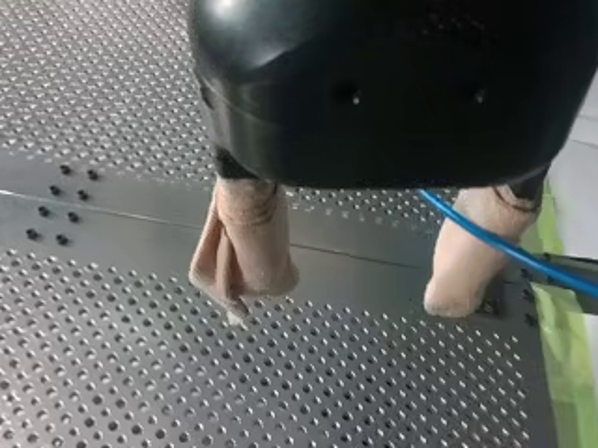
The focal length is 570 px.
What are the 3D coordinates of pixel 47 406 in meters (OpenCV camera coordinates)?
(-0.215, 0.156, 0.498)

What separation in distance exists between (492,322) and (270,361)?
23.9 cm

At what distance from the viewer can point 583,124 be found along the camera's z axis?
2.665 feet

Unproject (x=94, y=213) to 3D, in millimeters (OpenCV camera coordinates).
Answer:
(-217, -11, 622)

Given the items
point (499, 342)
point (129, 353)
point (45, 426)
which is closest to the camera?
point (45, 426)

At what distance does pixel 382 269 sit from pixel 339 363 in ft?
0.399

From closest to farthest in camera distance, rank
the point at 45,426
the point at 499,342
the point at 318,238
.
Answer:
the point at 45,426, the point at 499,342, the point at 318,238

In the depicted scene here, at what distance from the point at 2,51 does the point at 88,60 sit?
10.5 centimetres

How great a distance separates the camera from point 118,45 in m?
0.790

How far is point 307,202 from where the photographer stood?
2.176 feet

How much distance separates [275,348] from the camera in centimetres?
55.2

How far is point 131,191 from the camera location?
2.120 ft

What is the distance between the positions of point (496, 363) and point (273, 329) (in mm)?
228

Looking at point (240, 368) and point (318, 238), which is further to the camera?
point (318, 238)

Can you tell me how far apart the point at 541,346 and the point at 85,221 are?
49.7cm

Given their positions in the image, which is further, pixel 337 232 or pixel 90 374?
pixel 337 232

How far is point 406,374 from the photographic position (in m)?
0.547

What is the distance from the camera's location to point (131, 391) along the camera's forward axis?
1.682 ft

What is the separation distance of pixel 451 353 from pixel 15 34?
0.683 metres

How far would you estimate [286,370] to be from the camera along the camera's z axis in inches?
21.21

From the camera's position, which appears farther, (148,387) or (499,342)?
(499,342)

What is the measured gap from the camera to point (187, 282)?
0.584 metres

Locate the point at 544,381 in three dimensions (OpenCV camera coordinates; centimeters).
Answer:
(24.7, 15.9, 55.6)
